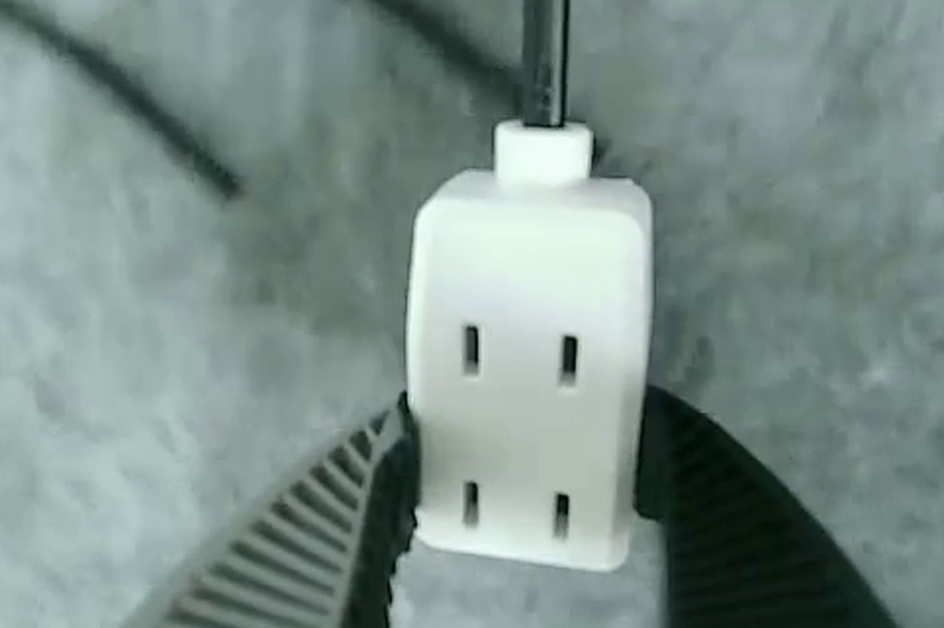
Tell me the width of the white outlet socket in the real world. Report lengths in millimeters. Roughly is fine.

30 millimeters

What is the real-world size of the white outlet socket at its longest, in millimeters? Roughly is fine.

56 millimeters

